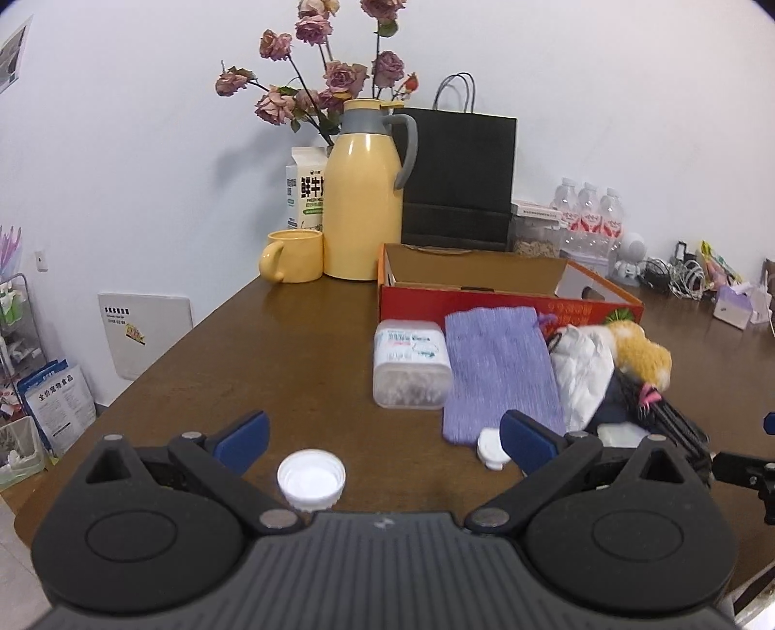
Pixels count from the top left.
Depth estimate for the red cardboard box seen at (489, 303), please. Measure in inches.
I'd estimate 14.2 in.
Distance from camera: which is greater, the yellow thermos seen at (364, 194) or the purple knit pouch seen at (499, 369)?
I think the yellow thermos.
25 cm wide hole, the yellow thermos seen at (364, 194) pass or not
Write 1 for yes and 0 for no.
1
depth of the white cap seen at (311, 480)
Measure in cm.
About 19.8 cm from the camera.
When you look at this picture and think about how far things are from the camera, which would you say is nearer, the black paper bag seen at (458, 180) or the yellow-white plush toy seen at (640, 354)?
Going with the yellow-white plush toy.
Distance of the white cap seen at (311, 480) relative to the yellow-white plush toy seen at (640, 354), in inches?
Straight line: 12.8 in.
